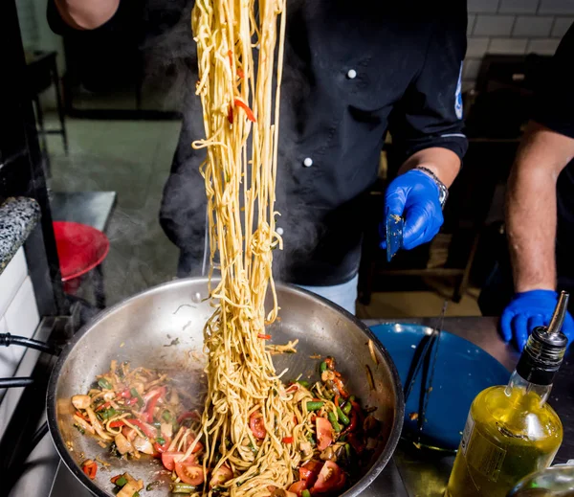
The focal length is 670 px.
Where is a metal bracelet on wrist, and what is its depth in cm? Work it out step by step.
Location: (438, 183)
Opposite edges: (423, 166), (446, 202)
Size in the image = √((446 − 423)² + (202 − 166)²) = 43 px
Actual size ≈ 7.3 cm
Depth = focal length × actual size / size in the image = 670 × 7.3 / 43 = 113.7 cm
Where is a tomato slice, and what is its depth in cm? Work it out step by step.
Location: (323, 433)
Opposite edges: (322, 417), (324, 449)
Size in the image = √((324 − 322)² + (449 − 417)²) = 32 px
Actual size ≈ 4.3 cm
Depth = focal length × actual size / size in the image = 670 × 4.3 / 32 = 90.0 cm
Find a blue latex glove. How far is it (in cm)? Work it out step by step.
Location: (413, 208)
Opposite edges: (412, 169), (415, 246)
Size in the image = √((415 − 412)² + (246 − 169)²) = 77 px
Actual size ≈ 12.1 cm
Depth = focal length × actual size / size in the image = 670 × 12.1 / 77 = 105.3 cm
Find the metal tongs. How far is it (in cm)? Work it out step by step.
Location: (426, 368)
Opposite edges: (416, 444), (445, 301)
Size in the image = √((445 − 416)² + (444 − 301)²) = 146 px
Actual size ≈ 21.9 cm
Depth = focal length × actual size / size in the image = 670 × 21.9 / 146 = 100.5 cm
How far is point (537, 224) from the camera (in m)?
1.238
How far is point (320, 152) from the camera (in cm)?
117.7
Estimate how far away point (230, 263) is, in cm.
82.7
